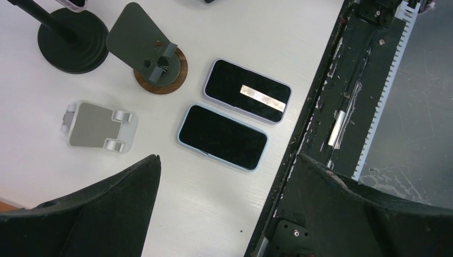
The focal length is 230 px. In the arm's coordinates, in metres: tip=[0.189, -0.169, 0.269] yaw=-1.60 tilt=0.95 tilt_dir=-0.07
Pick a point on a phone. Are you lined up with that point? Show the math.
Phone: at (212, 134)
Where the gripper would land, going straight down: (220, 150)
Gap right in the picture ≈ -0.014 m
Gap up in the picture ≈ 0.028 m
Picture right, in the arm's axes = (cos(yaw), sin(yaw)) = (cos(-1.60), sin(-1.60)) = (-0.029, -1.000)
Picture up, in the arm's axes = (-sin(yaw), cos(yaw)) = (1.000, -0.029)
Move = gap right × picture right + gap up × picture up = -0.014 × (-0.029, -1.000) + 0.028 × (1.000, -0.029) = (0.028, 0.013) m
Goal = tip + move = (0.189, -0.169) + (0.028, 0.013) = (0.217, -0.156) m
Length of the move = √(0.028² + 0.013²) = 0.031 m
Lined up (within 0.02 m)? 0.031 ≥ 0.02, so no
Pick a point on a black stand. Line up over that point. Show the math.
Black stand: at (72, 32)
Where the gripper would land, going straight down: (220, 150)
Gap right in the picture ≈ -0.242 m
Gap up in the picture ≈ 0.194 m
Picture right, in the arm's axes = (cos(yaw), sin(yaw)) = (cos(-1.60), sin(-1.60)) = (-0.029, -1.000)
Picture up, in the arm's axes = (-sin(yaw), cos(yaw)) = (1.000, -0.029)
Move = gap right × picture right + gap up × picture up = -0.242 × (-0.029, -1.000) + 0.194 × (1.000, -0.029) = (0.201, 0.236) m
Goal = tip + move = (0.189, -0.169) + (0.201, 0.236) = (0.390, 0.067) m
Length of the move = √(0.201² + 0.236²) = 0.310 m
Lined up to begin with (within 0.02 m)? 0.310 ≥ 0.02, so no
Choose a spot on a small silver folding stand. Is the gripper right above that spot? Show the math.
Small silver folding stand: at (98, 127)
Where the gripper would land, going straight down: (220, 150)
Gap right in the picture ≈ -0.179 m
Gap up in the picture ≈ 0.036 m
Picture right, in the arm's axes = (cos(yaw), sin(yaw)) = (cos(-1.60), sin(-1.60)) = (-0.029, -1.000)
Picture up, in the arm's axes = (-sin(yaw), cos(yaw)) = (1.000, -0.029)
Move = gap right × picture right + gap up × picture up = -0.179 × (-0.029, -1.000) + 0.036 × (1.000, -0.029) = (0.041, 0.178) m
Goal = tip + move = (0.189, -0.169) + (0.041, 0.178) = (0.230, 0.009) m
Length of the move = √(0.041² + 0.178²) = 0.183 m
Lined up (within 0.02 m)? 0.183 ≥ 0.02, so no
